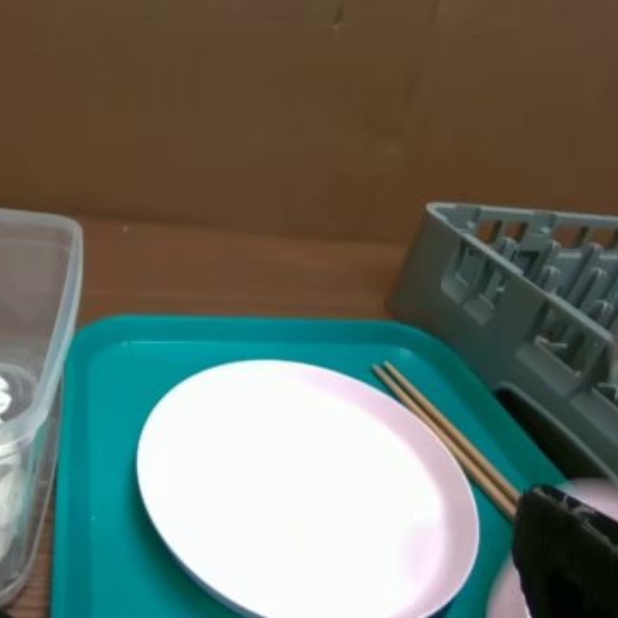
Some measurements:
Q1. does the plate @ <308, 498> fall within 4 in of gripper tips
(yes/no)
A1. No.

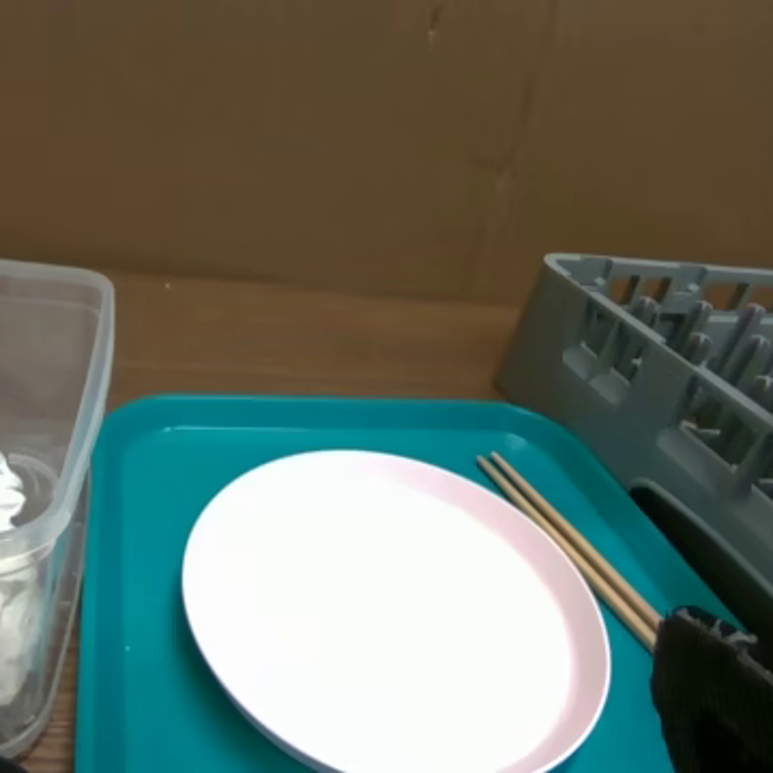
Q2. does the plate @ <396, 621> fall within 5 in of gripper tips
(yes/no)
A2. No.

